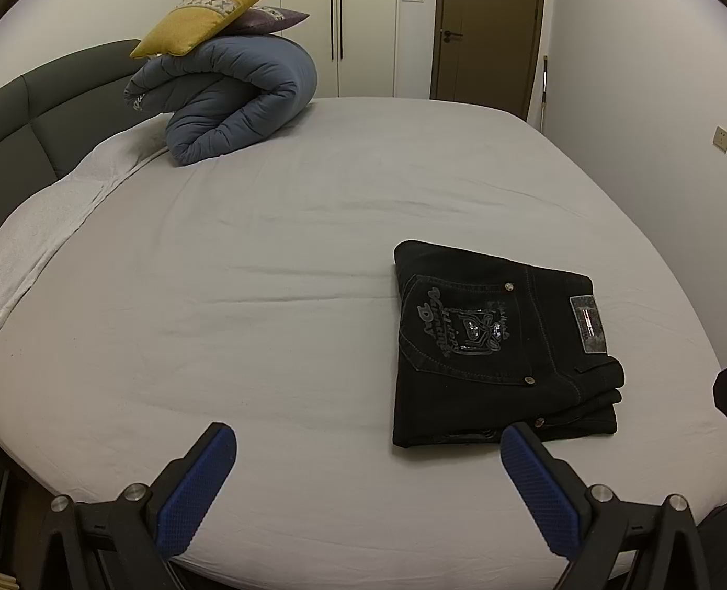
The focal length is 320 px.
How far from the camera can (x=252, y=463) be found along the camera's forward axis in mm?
259

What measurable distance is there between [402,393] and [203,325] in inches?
10.43

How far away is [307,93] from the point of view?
0.962 metres

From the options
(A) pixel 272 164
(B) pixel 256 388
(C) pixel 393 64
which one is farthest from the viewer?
(C) pixel 393 64

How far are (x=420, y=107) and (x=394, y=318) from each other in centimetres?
123.5

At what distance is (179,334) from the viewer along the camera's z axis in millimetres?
368

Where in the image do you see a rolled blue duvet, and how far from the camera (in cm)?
[231, 105], 82.6 cm

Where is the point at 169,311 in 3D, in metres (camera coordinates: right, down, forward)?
(-0.274, 0.018, 0.397)

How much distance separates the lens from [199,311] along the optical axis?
397 mm

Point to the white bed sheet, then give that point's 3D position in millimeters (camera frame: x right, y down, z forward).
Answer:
(283, 303), at (-102, 10, 405)

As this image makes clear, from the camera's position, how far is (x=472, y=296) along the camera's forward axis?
1.189 ft

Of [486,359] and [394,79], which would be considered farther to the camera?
[394,79]

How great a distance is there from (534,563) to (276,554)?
232mm

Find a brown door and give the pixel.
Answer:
(487, 37)

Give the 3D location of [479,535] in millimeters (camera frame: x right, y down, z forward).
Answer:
(103, 207, 210)

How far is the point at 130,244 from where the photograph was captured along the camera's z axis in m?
0.531

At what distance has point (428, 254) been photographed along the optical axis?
414mm

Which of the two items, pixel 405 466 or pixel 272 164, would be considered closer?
pixel 405 466

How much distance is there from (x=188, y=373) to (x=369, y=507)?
0.248m

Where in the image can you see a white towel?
(43, 229)

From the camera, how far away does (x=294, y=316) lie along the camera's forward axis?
389mm
